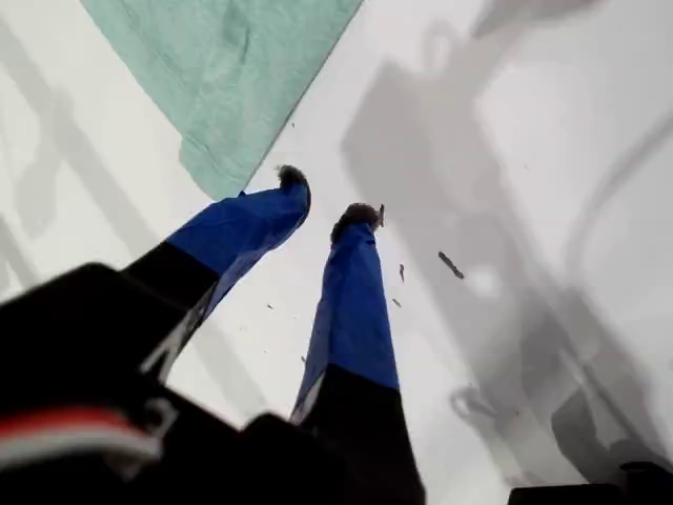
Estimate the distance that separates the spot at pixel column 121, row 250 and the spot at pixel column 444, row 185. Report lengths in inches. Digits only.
9.5

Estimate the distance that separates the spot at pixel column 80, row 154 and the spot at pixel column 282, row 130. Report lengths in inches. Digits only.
6.8

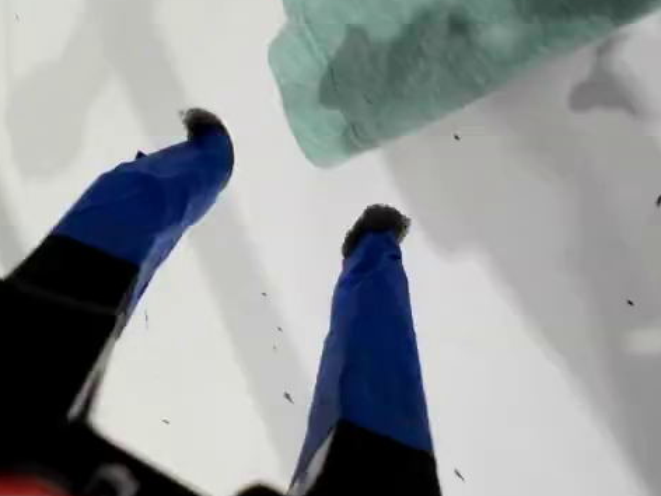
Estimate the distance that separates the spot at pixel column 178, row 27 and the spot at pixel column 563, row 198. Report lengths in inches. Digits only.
5.5

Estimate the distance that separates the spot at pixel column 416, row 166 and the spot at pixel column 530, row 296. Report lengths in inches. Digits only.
1.9

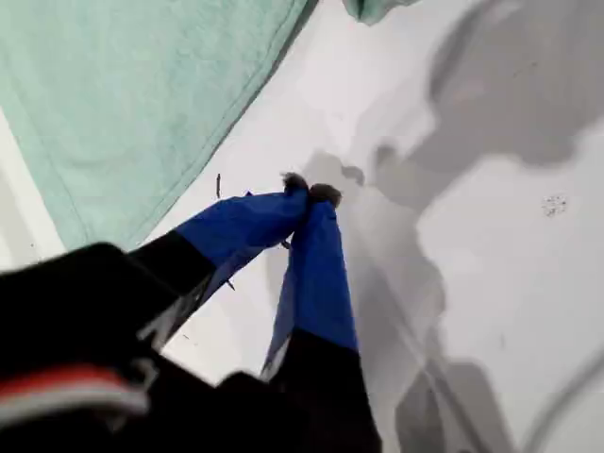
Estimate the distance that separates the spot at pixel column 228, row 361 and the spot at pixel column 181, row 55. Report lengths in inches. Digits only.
5.9

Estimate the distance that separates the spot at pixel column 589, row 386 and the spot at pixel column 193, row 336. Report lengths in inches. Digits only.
6.9

